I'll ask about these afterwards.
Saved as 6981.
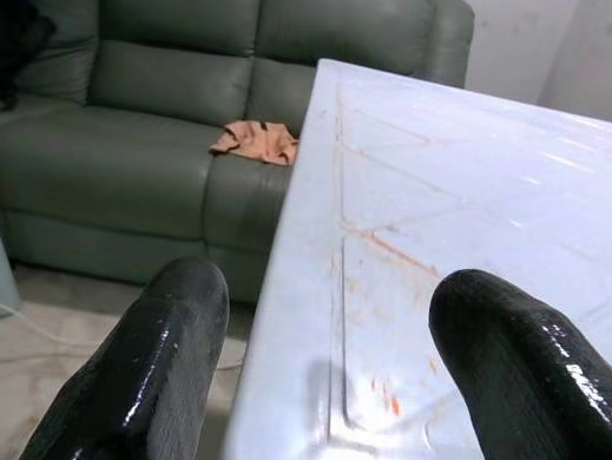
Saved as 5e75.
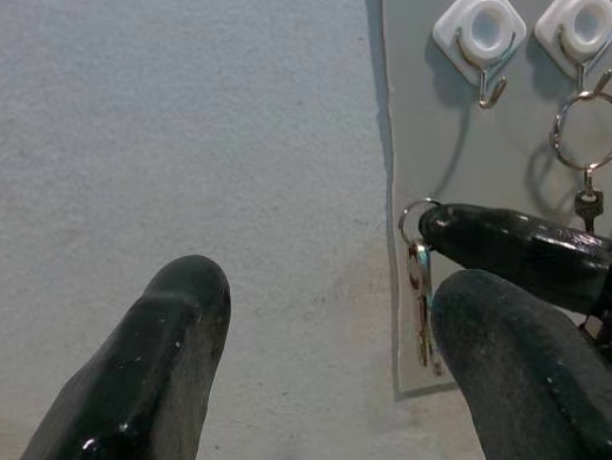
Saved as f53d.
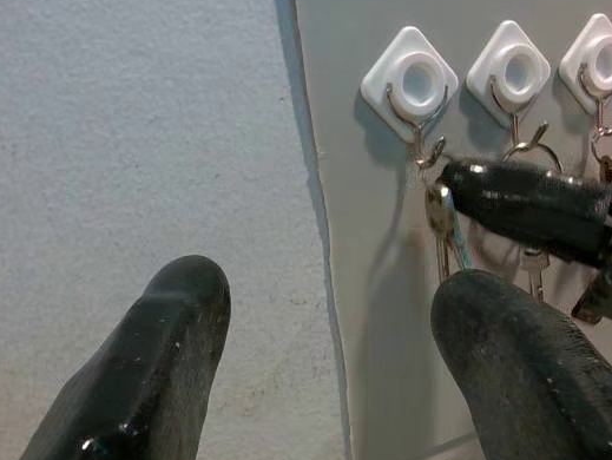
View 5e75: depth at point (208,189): 24.3 cm
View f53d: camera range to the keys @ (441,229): 22.6 cm
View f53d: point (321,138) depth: 22.3 cm
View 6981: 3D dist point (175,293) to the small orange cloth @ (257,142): 115.1 cm
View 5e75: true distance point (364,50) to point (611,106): 14.8 cm
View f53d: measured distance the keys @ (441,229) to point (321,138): 7.0 cm
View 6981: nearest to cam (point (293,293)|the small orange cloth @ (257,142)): point (293,293)
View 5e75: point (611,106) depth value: 27.8 cm
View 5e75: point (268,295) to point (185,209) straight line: 6.4 cm
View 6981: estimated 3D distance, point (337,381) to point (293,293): 5.3 cm
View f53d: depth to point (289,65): 21.5 cm
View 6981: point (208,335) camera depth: 8.6 cm
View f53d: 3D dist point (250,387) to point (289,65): 15.2 cm
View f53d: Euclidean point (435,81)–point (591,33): 10.1 cm
